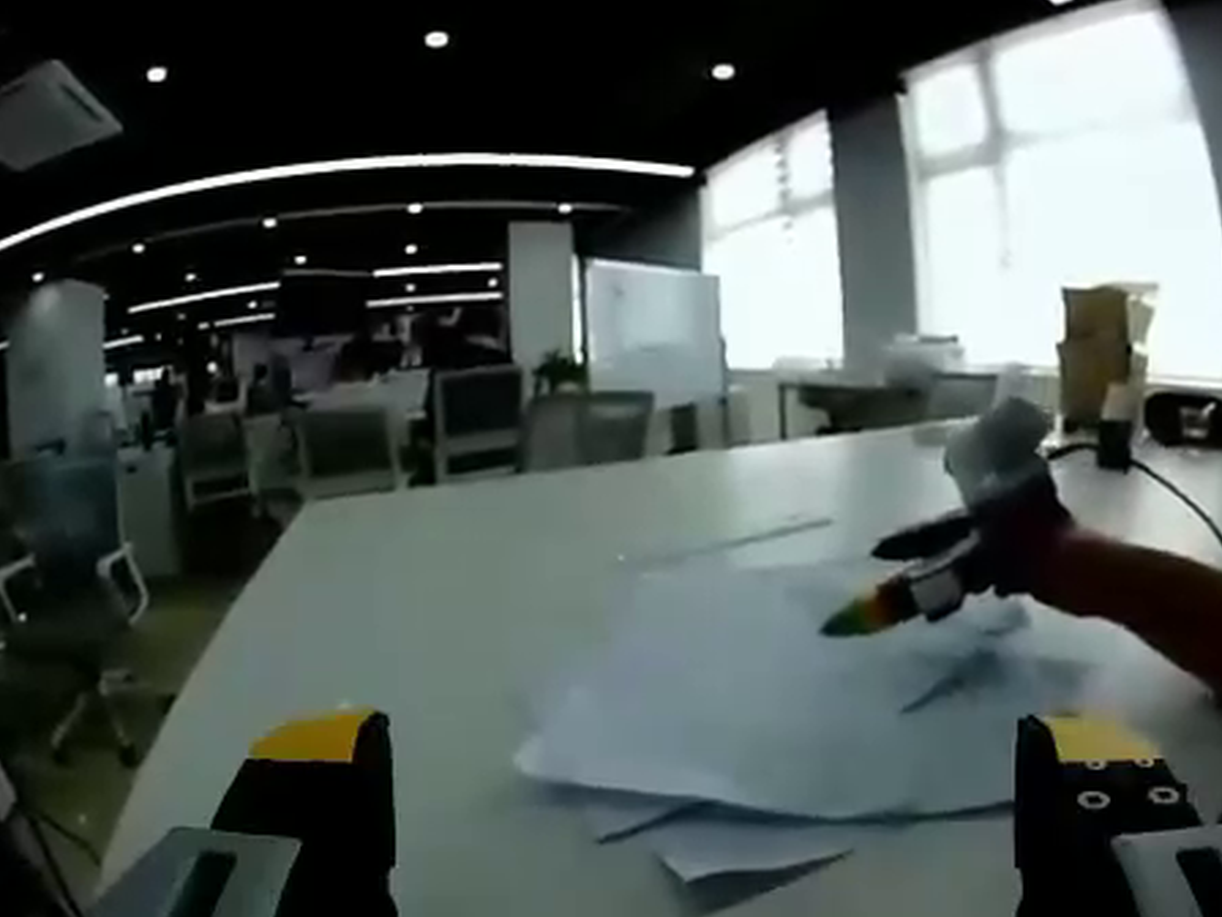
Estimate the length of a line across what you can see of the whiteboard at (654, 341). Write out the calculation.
Actual span ≈ 52.7 cm
Edges: (654, 266), (654, 391)
Apparent span = 391 - 266 = 125 px
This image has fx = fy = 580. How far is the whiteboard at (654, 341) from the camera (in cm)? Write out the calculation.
Distance from the camera = focal length * actual span / apparent span = 580 * 52.7 / 125 = 244.5 cm
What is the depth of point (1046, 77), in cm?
193.0
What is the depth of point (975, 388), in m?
2.12
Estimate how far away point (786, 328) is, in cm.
409.0
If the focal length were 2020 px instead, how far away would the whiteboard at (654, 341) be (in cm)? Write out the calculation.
Distance from the camera = focal length * actual span / apparent span = 2020 * 52.7 / 125 = 851.6 cm
